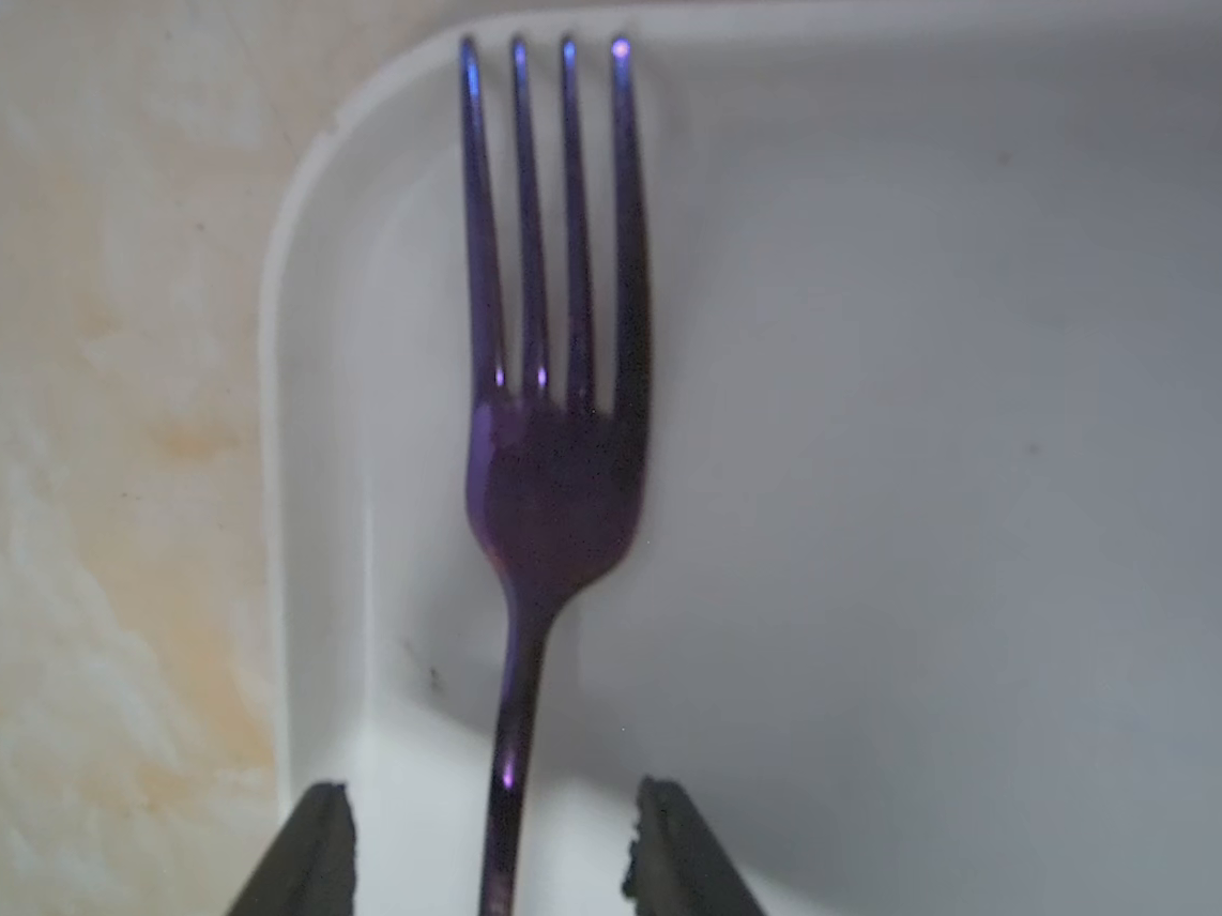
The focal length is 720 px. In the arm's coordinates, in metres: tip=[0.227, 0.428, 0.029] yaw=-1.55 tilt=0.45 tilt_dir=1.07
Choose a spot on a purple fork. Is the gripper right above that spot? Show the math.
Purple fork: at (555, 456)
Going straight down, the gripper lands at: (557, 753)
Error right in the image ≈ -0.001 m
Error up in the image ≈ 0.041 m
Image right, in the arm's axes = (cos(yaw), sin(yaw)) = (cos(-1.55), sin(-1.55)) = (0.021, -1.000)
Image up, in the arm's axes = (-sin(yaw), cos(yaw)) = (1.000, 0.021)
Move = error right × image right + error up × image up = -0.001 × (0.021, -1.000) + 0.041 × (1.000, 0.021) = (0.041, 0.002) m
New position = tip + move = (0.227, 0.428) + (0.041, 0.002) = (0.268, 0.430) m
Distance to move = √(0.041² + 0.002²) = 0.041 m
Lined up (within 0.02 m)? 0.041 ≥ 0.02, so no
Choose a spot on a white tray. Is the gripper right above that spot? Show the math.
White tray: at (1063, 629)
Going straight down, the gripper lands at: (557, 753)
Error right in the image ≈ 0.053 m
Error up in the image ≈ 0.030 m
Image right, in the arm's axes = (cos(yaw), sin(yaw)) = (cos(-1.55), sin(-1.55)) = (0.021, -1.000)
Image up, in the arm's axes = (-sin(yaw), cos(yaw)) = (1.000, 0.021)
Move = error right × image right + error up × image up = 0.053 × (0.021, -1.000) + 0.030 × (1.000, 0.021) = (0.031, -0.052) m
New position = tip + move = (0.227, 0.428) + (0.031, -0.052) = (0.258, 0.376) m
Distance to move = √(0.031² + (-0.052)²) = 0.061 m
Lined up (within 0.02 m)? 0.061 ≥ 0.02, so no
